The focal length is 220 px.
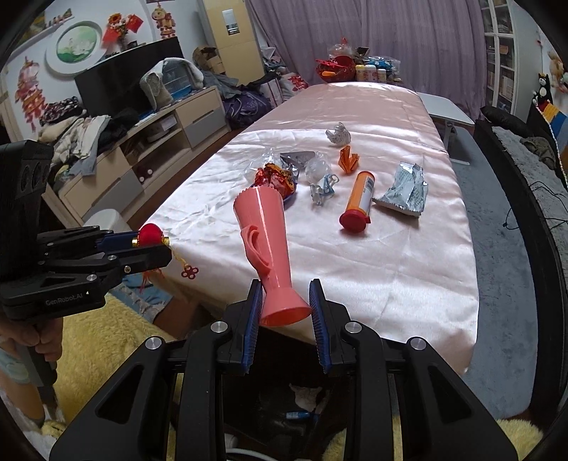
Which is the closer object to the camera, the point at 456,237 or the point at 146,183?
the point at 456,237

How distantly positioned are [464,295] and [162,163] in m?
1.822

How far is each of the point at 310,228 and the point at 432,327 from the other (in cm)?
18.7

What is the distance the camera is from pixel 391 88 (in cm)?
71.8

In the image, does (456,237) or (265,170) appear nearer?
(456,237)

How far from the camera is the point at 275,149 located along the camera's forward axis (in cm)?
45.4

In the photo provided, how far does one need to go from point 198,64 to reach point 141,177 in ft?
4.645

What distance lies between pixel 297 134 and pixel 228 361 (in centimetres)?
50.4

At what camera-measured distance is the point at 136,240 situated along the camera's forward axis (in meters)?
0.157

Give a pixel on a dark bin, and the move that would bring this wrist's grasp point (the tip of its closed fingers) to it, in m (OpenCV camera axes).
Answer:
[305,401], offset (0.053, 0.370, 0.282)

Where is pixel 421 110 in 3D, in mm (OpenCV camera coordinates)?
(448, -396, 518)

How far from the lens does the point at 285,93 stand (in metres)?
2.057

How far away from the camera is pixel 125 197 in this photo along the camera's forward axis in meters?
1.134

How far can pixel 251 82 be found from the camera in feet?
6.104

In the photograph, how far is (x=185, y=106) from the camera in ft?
4.401

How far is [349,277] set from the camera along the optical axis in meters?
0.215

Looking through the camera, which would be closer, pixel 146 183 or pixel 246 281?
pixel 246 281

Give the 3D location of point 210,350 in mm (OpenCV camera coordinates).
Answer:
(-26, 41, 66)
